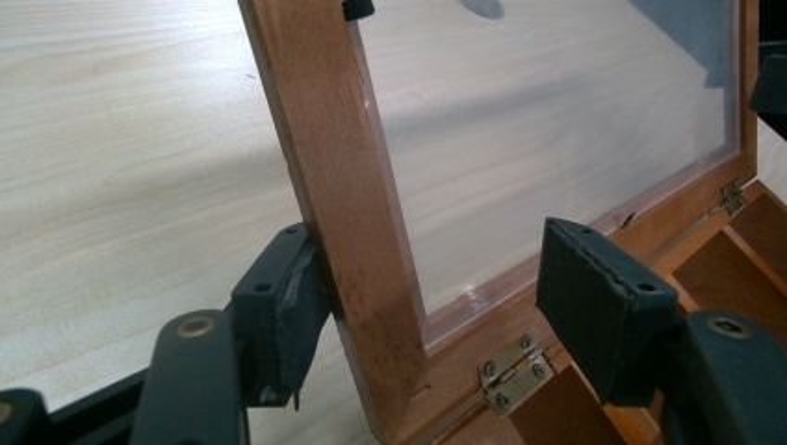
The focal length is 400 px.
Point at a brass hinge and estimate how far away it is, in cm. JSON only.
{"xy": [515, 373], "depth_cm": 10.3}
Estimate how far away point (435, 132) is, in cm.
23.7
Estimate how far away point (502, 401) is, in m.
0.102
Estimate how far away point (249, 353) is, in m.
0.066
